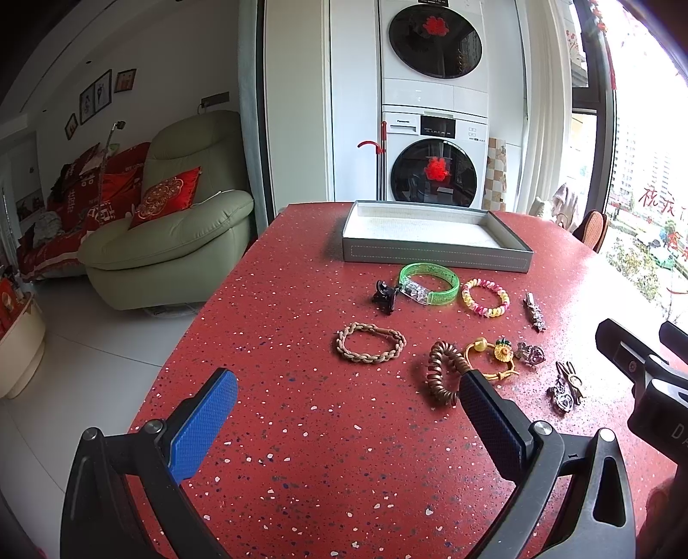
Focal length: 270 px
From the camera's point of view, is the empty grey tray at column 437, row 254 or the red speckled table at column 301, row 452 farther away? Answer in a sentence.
Looking at the red speckled table at column 301, row 452 and the empty grey tray at column 437, row 254, the one further back is the empty grey tray.
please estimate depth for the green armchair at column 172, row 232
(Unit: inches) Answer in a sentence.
The image puts the green armchair at column 172, row 232 at a depth of 34.0 in.
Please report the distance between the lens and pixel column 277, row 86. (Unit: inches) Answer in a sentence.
The distance from the camera to pixel column 277, row 86 is 33.0 in.
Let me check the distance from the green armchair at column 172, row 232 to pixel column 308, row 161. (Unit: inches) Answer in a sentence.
The estimated distance from pixel column 308, row 161 to the green armchair at column 172, row 232 is 25.2 in.
